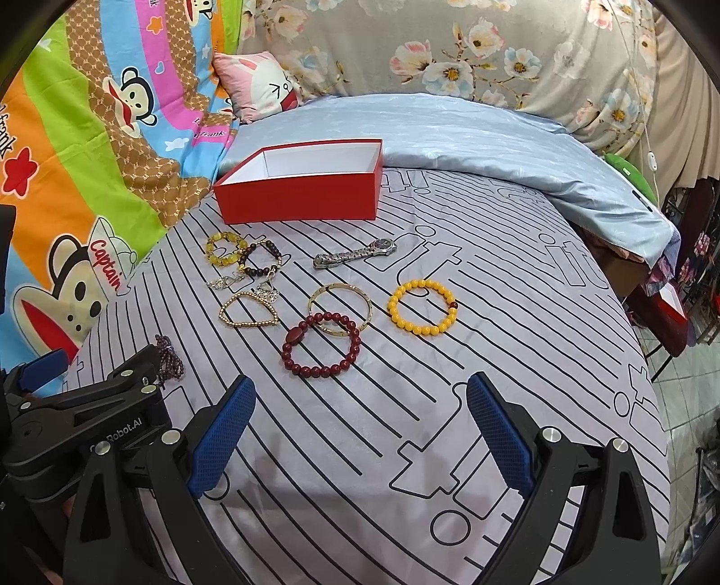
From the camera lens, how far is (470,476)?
147mm

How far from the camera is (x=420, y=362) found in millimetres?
211

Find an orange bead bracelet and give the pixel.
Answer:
(423, 313)

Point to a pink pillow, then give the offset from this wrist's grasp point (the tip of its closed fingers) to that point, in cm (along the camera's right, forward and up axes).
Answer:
(259, 86), offset (-38.5, 63.5, 85.2)

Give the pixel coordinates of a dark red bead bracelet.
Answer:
(322, 344)

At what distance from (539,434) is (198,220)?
1.606ft

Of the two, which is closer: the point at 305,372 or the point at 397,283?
the point at 305,372

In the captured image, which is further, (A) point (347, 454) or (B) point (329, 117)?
(B) point (329, 117)

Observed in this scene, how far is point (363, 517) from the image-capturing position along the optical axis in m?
0.14

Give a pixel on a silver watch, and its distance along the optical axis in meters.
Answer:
[356,254], 0.299 meters

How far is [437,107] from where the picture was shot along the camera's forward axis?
861 millimetres

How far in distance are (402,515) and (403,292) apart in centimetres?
19.0

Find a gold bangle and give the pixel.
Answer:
(340,306)

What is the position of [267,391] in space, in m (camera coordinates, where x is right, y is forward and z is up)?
(-0.072, 0.200, -0.068)

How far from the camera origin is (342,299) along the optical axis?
10.33 inches

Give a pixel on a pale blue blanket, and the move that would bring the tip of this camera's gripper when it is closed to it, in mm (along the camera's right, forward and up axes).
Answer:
[473,135], offset (288, 457, 468)

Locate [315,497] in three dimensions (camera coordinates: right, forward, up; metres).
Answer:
(-0.029, 0.144, -0.123)

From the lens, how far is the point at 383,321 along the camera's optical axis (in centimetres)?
24.3

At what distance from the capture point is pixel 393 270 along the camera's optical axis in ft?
0.93

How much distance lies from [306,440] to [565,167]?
0.77 m

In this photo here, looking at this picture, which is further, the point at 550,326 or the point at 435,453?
the point at 550,326

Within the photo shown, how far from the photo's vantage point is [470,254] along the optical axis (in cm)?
29.8

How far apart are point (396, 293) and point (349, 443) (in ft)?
0.46
